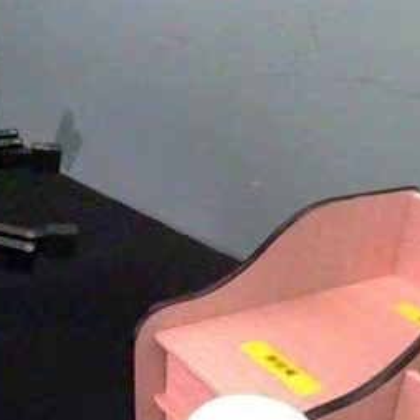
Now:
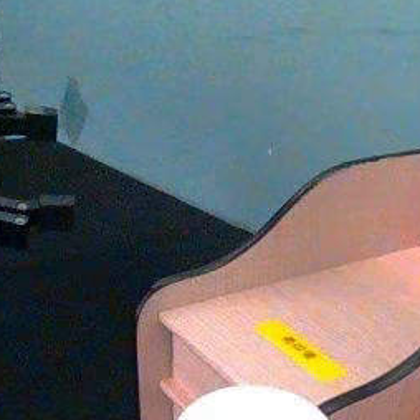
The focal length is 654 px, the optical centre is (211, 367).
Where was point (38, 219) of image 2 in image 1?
[44, 246]
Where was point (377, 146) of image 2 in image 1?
[355, 182]
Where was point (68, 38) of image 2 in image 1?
[65, 72]
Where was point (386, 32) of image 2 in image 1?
[362, 79]
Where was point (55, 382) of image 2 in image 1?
[55, 397]
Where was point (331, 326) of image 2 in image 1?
[310, 347]
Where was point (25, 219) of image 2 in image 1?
[33, 246]
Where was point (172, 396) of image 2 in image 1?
[166, 409]
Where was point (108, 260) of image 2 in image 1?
[102, 283]
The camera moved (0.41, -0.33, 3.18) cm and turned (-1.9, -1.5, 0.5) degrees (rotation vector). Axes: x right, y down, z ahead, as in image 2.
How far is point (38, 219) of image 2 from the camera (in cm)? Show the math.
Match in image 1: (44, 246)
Lens distortion: small
Corrected for the turn = (44, 246) rotated by (1.9, 1.5, -0.5) degrees = (60, 226)
Shift in x = 60 - 38 = 22 px
Pixels from centre = 60 - 211 = -151 px
Depth = (focal length * move right - pixels from centre * move ahead) / shift = (654 * 0.41 - (-151) * 3.18) / 22 = (268.14 - (-480.18)) / 22 = 748.32 / 22 = 34.0 cm
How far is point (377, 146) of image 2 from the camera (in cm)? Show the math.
Match in image 1: (355, 182)
Lens distortion: small
Corrected for the turn = (355, 182) rotated by (1.9, 1.5, -0.5) degrees = (373, 156)
Shift in y = 156 - 146 = 10 px
Pixels from centre = 156 - 367 = -211 px
Depth = (focal length * move down - pixels from centre * move ahead) / shift = (654 * (-0.33) - (-211) * 3.18) / 10 = (-215.82 - (-670.98)) / 10 = 455.16 / 10 = 45.5 cm
